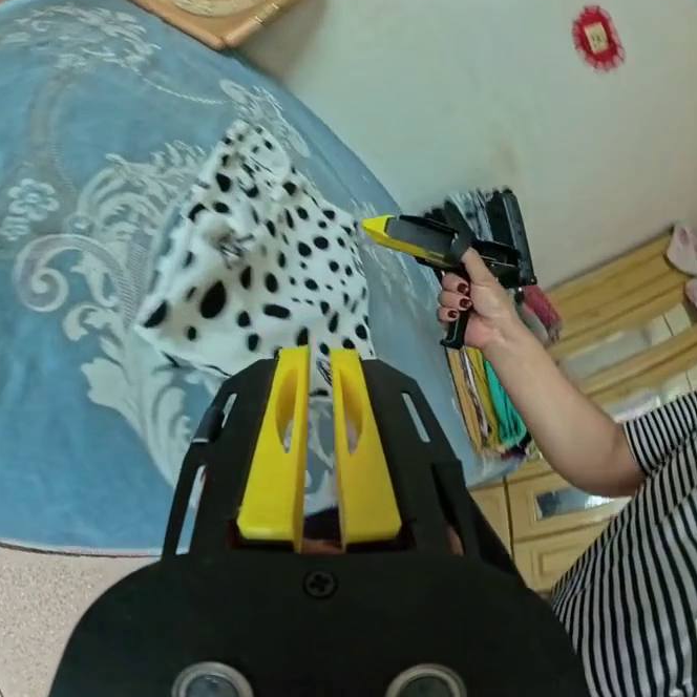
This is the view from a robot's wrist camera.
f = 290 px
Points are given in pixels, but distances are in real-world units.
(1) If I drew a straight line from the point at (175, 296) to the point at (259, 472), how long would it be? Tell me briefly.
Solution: 216 mm or so.
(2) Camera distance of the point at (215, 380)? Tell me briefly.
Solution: About 239 mm.
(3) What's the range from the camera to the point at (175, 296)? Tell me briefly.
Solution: The point at (175, 296) sits about 227 mm away.
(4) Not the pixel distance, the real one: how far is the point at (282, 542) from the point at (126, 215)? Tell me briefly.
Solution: ~307 mm
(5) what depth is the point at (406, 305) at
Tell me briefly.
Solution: Its depth is about 850 mm.
